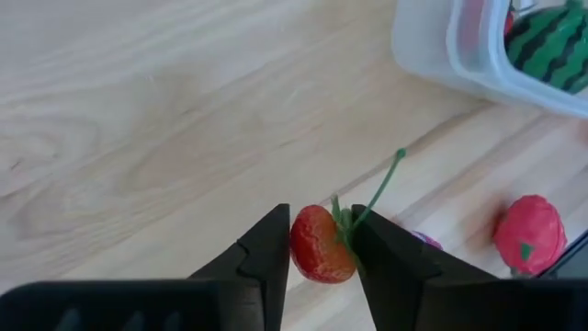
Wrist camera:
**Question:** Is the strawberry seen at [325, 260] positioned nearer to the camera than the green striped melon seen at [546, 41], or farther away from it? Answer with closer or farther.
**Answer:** closer

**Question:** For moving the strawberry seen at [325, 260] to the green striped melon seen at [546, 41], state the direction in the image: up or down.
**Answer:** up

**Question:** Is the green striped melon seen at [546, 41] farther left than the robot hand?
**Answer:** nope

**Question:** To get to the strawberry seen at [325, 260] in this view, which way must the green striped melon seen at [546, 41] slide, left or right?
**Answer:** left

